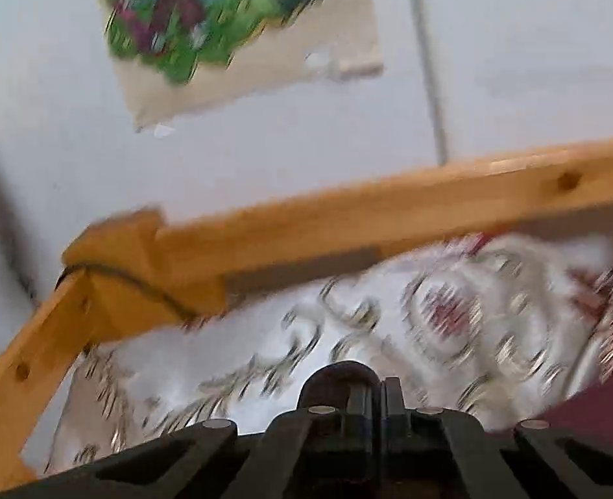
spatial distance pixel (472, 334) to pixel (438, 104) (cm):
21
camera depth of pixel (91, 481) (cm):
7
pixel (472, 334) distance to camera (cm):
35
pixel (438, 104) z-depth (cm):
41
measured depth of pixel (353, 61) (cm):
40
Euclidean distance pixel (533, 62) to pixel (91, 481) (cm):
44
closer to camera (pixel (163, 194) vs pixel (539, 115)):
pixel (539, 115)
